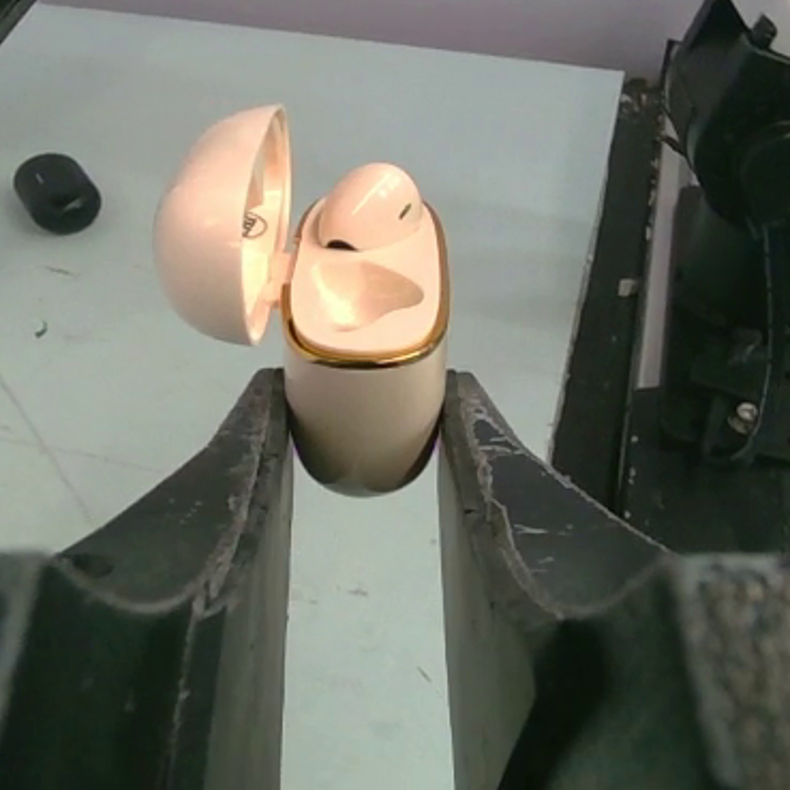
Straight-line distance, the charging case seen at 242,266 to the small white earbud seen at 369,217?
0.025 meters
